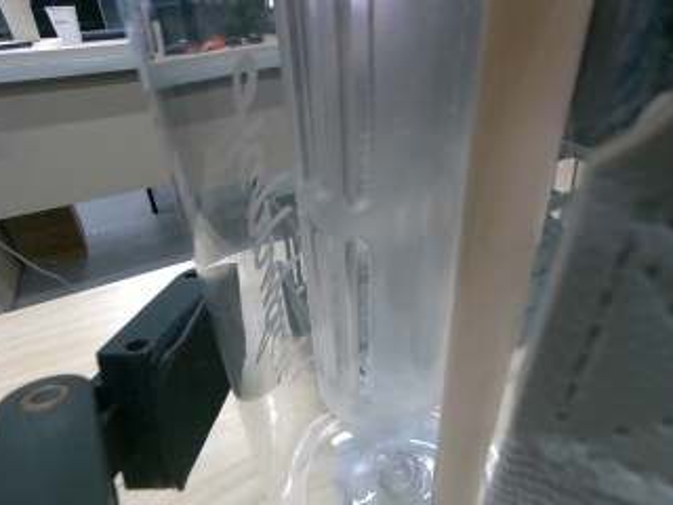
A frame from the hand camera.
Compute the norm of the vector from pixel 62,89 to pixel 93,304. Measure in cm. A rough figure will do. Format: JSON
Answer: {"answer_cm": 120}
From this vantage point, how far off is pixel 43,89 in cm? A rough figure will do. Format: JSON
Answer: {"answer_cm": 130}
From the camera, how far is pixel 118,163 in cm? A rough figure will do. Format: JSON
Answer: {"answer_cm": 147}
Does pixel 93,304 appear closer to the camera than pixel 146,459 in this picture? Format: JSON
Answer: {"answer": false}
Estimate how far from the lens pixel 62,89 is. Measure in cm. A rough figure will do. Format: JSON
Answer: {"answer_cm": 132}
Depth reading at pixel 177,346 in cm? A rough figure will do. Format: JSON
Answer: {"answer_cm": 8}
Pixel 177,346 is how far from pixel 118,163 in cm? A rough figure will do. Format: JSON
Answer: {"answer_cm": 157}
